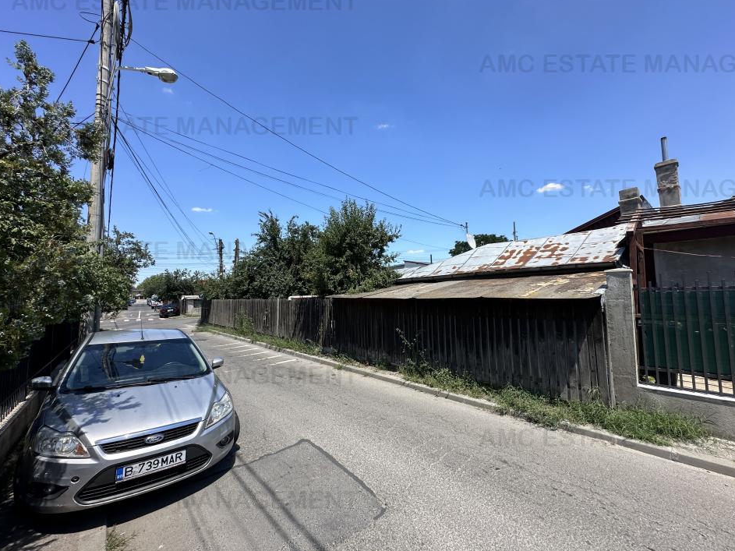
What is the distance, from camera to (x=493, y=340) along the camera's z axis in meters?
6.59

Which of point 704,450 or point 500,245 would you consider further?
point 500,245

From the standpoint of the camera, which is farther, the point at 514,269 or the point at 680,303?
the point at 514,269

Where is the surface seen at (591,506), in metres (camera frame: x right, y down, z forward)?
(2.04, 2.11, 3.09)

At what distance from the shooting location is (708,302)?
4.49 metres

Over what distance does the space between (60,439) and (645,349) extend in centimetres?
706

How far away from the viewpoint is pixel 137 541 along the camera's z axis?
2.74 metres

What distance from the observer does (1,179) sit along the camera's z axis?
2.74 m

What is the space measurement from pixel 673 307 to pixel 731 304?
573 mm

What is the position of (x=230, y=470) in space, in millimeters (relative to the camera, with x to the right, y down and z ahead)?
(-1524, 2170, 3788)

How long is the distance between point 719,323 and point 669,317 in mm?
494

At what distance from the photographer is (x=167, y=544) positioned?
106 inches

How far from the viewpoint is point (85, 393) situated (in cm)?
359

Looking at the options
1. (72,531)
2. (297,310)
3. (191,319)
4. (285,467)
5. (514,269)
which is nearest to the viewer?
(72,531)

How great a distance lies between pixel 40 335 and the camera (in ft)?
9.25

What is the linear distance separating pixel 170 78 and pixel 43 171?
21.4 ft

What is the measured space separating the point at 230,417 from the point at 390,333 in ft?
18.7

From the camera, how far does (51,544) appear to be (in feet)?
8.68

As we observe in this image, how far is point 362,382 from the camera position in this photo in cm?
794

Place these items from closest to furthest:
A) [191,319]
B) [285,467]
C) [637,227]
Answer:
[285,467] < [637,227] < [191,319]

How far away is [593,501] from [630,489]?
0.55 m

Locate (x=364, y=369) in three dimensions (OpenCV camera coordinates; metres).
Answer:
(-0.08, 2.50, 8.97)

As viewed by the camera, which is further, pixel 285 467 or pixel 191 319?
pixel 191 319
